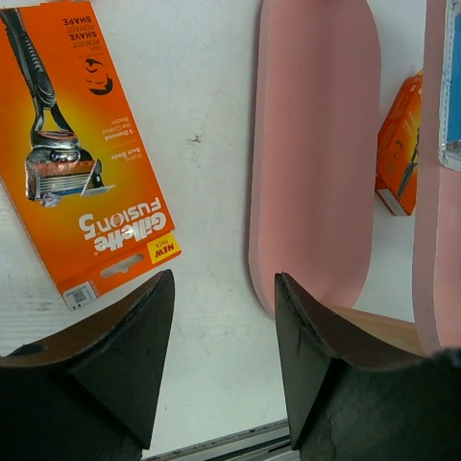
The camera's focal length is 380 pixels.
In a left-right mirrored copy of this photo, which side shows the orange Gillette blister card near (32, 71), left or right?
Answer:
right
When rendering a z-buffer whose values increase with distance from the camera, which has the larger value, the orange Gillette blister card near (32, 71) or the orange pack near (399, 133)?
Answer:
the orange pack
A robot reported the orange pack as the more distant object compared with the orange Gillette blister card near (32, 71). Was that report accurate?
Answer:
yes
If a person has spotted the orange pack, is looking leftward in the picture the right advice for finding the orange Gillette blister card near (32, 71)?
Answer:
yes
